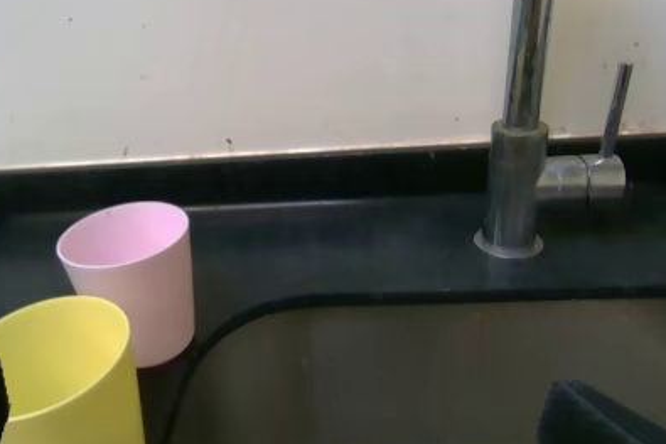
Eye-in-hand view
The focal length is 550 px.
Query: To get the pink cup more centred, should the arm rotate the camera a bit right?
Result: no
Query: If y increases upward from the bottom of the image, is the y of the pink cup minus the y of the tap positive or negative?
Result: negative
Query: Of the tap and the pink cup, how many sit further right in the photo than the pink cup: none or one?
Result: one
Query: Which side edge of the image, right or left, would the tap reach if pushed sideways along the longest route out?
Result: left
